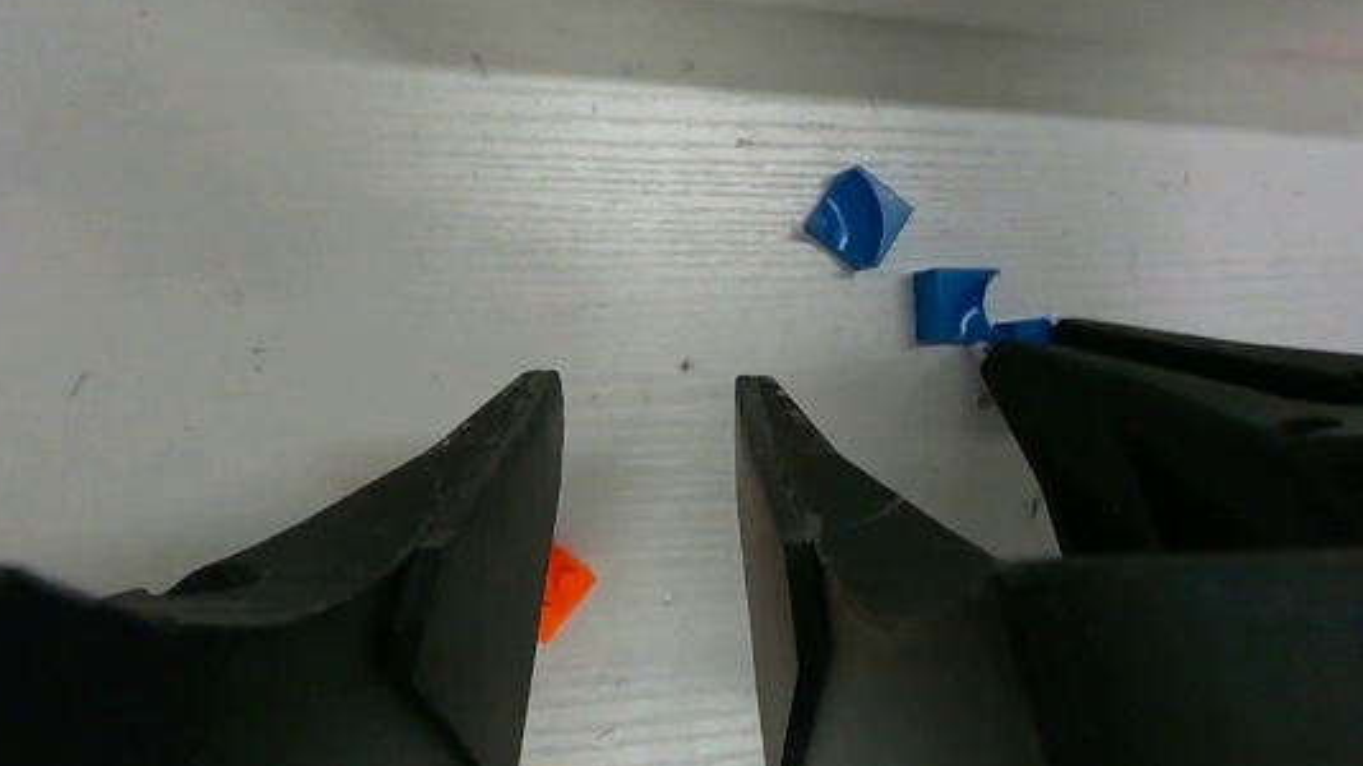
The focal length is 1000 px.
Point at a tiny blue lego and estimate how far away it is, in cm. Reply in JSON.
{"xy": [861, 215], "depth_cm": 21.2}
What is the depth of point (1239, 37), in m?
0.23
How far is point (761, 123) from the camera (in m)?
0.21
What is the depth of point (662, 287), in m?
0.20
